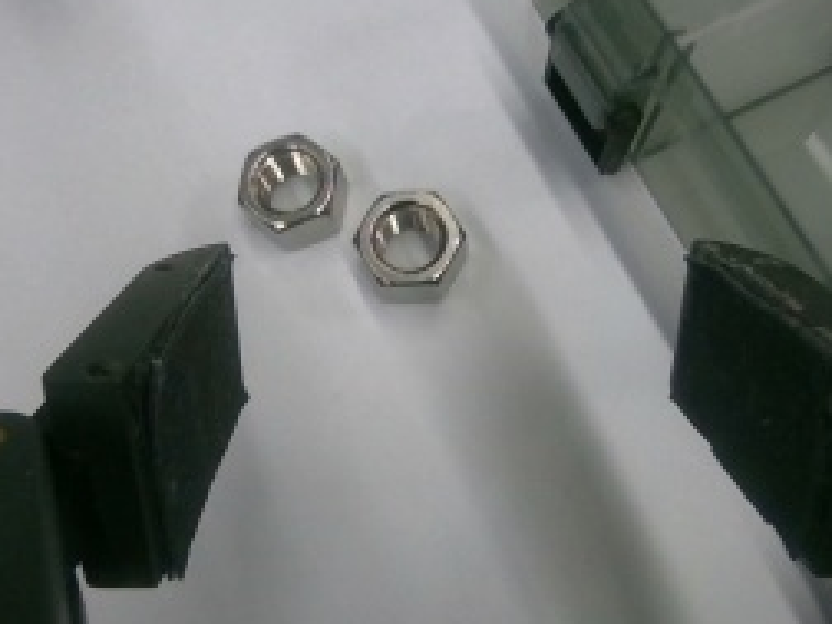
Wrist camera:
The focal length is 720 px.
Input: the nut at (x=288, y=156), width
A: 2.4 cm
B: 0.6 cm
C: 1.2 cm
D: 4.8 cm
Output: A: 2.4 cm
Input: Find the distance between the nut at (x=288, y=156) and the camera.
A: 15.6 cm
B: 4.7 cm
C: 8.5 cm
Output: A: 15.6 cm
